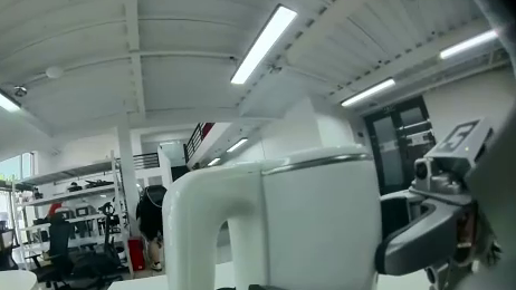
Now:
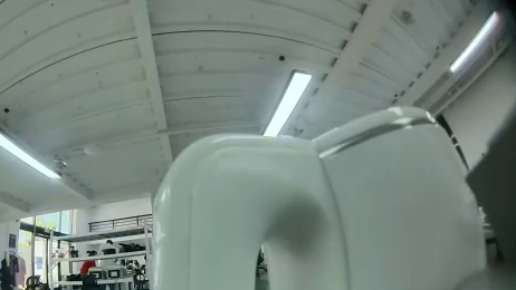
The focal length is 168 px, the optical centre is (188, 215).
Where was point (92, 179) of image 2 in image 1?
[53, 112]
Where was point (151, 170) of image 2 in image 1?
[119, 100]
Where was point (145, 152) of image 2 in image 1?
[114, 78]
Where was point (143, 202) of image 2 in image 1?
[110, 138]
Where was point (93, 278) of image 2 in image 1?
[60, 217]
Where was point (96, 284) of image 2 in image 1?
[64, 223]
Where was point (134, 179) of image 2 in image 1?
[100, 111]
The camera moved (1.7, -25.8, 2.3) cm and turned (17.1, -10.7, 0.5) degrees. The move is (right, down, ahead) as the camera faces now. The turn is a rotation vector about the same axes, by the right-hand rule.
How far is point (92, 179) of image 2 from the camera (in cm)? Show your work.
Match in image 1: (53, 112)
Lens distortion: too large to triangulate
Depth by eye ≈ 266.7 cm
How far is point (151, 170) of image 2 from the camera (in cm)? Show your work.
Match in image 1: (119, 100)
Lens distortion: too large to triangulate
Depth by eye ≈ 277.3 cm
